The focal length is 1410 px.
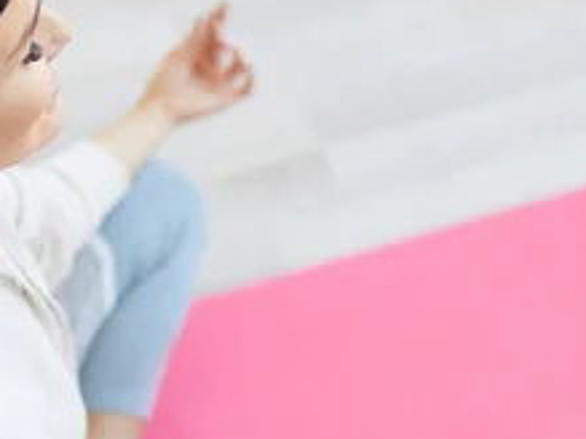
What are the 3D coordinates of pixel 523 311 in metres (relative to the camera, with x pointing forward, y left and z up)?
(1.64, -0.27, -0.11)

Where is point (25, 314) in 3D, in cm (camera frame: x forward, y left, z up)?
(102, 19, -7)

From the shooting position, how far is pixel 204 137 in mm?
1812

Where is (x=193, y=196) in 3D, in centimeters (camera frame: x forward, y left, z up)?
(148, 10, 2)

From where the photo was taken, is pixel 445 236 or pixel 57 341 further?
pixel 445 236

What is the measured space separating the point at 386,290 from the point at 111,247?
15.7 inches

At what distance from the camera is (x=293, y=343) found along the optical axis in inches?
63.4

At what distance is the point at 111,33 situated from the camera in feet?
6.29

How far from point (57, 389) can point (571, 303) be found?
79 centimetres

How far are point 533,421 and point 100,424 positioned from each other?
49 centimetres

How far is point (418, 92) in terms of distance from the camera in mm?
1862

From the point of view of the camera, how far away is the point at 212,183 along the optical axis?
5.80ft

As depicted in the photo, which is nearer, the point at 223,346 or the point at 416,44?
the point at 223,346

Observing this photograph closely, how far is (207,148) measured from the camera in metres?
1.80

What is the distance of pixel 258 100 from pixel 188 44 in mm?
398

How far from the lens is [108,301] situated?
54.4 inches

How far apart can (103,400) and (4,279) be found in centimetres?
41

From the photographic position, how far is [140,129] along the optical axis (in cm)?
140

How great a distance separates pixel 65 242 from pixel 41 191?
0.05 meters

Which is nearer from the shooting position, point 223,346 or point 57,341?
point 57,341

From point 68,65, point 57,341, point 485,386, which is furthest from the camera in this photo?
point 68,65

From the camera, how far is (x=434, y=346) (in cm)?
161

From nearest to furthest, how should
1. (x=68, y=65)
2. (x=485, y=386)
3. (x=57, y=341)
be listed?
(x=57, y=341)
(x=485, y=386)
(x=68, y=65)
